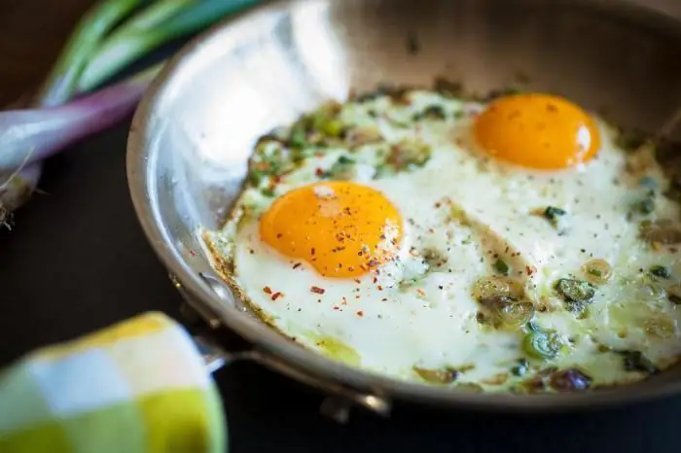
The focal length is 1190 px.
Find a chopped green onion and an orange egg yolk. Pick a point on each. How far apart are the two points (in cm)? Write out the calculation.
Chopped green onion: pixel (542, 344), depth ≈ 32.7 cm
Orange egg yolk: pixel (334, 227), depth ≈ 34.9 cm
Difference in the image plane ≈ 6.6 cm
Depth difference = 34.9 - 32.7 = 2.2 cm
Distance = sqrt(difference in the image plane^2 + depth difference^2) = sqrt(6.6^2 + 2.2^2) = 7.0 cm
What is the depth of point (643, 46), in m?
0.415
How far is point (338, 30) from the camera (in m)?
0.429
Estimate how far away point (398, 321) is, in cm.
33.2
